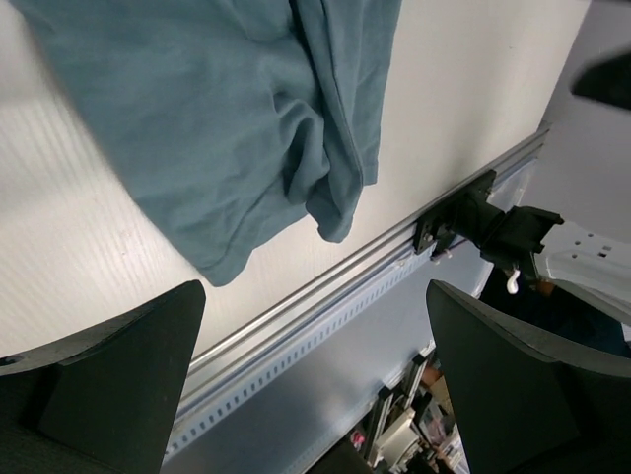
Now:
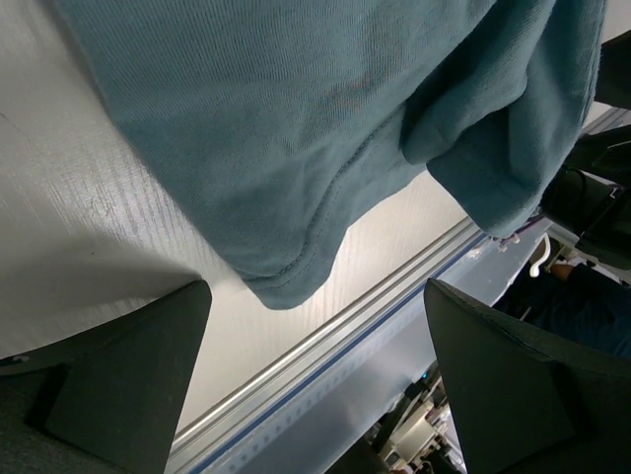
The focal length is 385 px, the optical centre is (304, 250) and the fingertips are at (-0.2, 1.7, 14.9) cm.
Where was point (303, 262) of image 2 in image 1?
[227, 258]
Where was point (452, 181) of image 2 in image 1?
[316, 213]
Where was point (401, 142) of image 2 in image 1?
[285, 194]
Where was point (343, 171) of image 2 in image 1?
[249, 211]
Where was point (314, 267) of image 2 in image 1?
[233, 261]
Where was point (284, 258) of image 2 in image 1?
[215, 256]
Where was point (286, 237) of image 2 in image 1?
[215, 245]
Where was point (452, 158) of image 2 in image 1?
[314, 201]
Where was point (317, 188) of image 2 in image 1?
[234, 221]
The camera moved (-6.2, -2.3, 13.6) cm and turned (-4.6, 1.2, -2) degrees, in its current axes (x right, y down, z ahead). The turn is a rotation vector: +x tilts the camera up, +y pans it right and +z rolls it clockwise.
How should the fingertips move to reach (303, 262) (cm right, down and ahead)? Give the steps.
Same point in image 1: (227, 258)
Lens distortion: small
Without the rotation = (227, 258) rotated by (4.6, -1.2, 2) degrees = (219, 224)
Disparity in x = 219 - 303 = -84 px
Pixels from centre = 219 - 304 = -85 px
Depth = (focal length * move right - pixels from centre * move ahead) / disparity = (385 * (-6.2) - (-85) * 13.6) / (-84) = (-2387 - (-1156)) / (-84) = -1231 / (-84) = 14.7 cm
Right of the camera = (x - centre x) * depth / focal length = (303 - 304) * 14.7 / 385 = 0.0 cm
Down from the camera = (y - centre y) * depth / focal length = (262 - 250) * 14.7 / 385 = 0.5 cm
Offset = (right, down, depth) - fingertips = (0.0, 0.5, 14.7) - (-0.2, 1.7, 14.9) = (0.2, -1.2, -0.2) cm
Between the fingers? maybe
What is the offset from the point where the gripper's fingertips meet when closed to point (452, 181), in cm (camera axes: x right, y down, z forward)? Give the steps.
Same point in image 1: (316, 213)
Lens distortion: small
Without the rotation = (316, 213) rotated by (4.6, -1.2, 2) degrees = (310, 182)
Disparity in x = 310 - 452 = -142 px
Pixels from centre = 310 - 304 = 6 px
Depth = (focal length * move right - pixels from centre * move ahead) / disparity = (385 * (-6.2) - 6 * 13.6) / (-142) = (-2387 - 81.6) / (-142) = -2468.6 / (-142) = 17.4 cm
Right of the camera = (x - centre x) * depth / focal length = (452 - 304) * 17.4 / 385 = 6.7 cm
Down from the camera = (y - centre y) * depth / focal length = (181 - 250) * 17.4 / 385 = -3.1 cm
Offset = (right, down, depth) - fingertips = (6.7, -3.1, 17.4) - (-0.2, 1.7, 14.9) = (6.9, -4.8, 2.5) cm
Between the fingers? no
